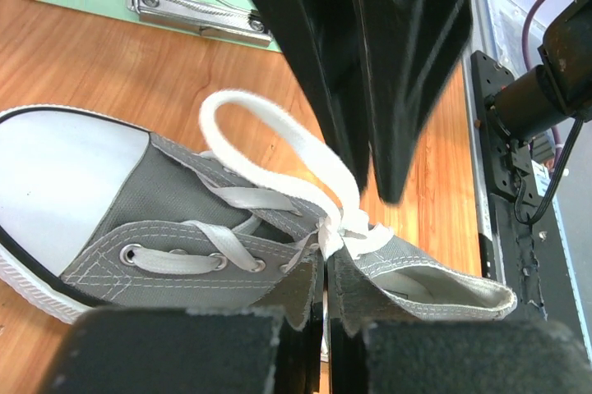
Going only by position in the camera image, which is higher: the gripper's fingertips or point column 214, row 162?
Point column 214, row 162 is higher in the camera image.
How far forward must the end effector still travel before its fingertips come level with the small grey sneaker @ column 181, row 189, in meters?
The small grey sneaker @ column 181, row 189: 0.017 meters.
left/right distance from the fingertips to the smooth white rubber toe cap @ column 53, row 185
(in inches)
Something like 4.0 inches to the left.
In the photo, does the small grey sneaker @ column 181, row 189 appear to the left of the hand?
Yes.
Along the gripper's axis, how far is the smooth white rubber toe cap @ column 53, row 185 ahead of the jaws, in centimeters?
About 0.6 centimeters.
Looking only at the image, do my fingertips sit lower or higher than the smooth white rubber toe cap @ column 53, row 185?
The fingertips are lower in the image.
